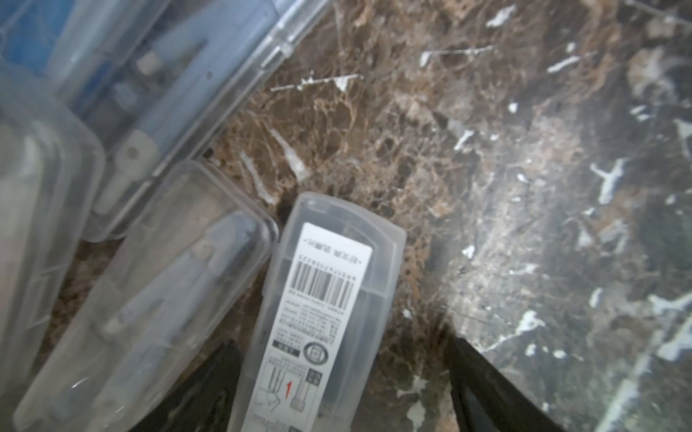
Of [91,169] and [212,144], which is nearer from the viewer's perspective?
[91,169]

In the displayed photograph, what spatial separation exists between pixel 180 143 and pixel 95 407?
11.5cm

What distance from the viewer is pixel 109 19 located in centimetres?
8.8

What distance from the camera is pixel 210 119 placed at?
0.304 ft

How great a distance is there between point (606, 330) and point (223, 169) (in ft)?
0.525

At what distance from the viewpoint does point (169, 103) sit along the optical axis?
91 millimetres

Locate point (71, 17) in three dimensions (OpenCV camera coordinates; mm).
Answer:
(-98, -67, 87)

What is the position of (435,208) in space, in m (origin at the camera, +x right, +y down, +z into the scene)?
(0.035, -0.003, 0.093)

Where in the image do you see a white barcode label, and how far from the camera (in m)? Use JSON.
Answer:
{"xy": [325, 296], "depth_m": 0.081}

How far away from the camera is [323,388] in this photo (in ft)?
0.292

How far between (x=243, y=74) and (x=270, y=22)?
0.019 metres

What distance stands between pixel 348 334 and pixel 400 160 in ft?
0.206

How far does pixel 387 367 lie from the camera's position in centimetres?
10.0

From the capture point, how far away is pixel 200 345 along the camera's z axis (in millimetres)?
109

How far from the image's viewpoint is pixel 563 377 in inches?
3.69

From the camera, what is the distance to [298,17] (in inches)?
3.45

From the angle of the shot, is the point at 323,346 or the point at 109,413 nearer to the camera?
the point at 323,346
